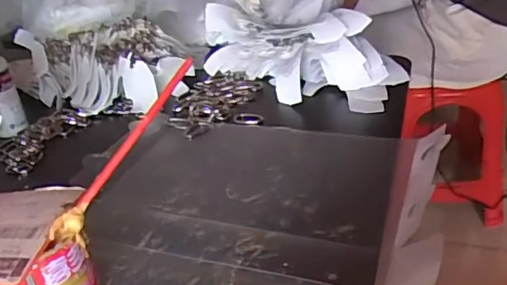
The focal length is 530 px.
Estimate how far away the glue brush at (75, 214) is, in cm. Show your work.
Edges: (188, 58), (80, 247)
Actual size parallel to the image plane ≈ 15.3 cm
Size in pixels = sqrt((188 - 80)^2 + (247 - 58)^2) = 218 px
Distance = focal length * actual size / size in pixels = 530 * 15.3 / 218 = 37.2 cm
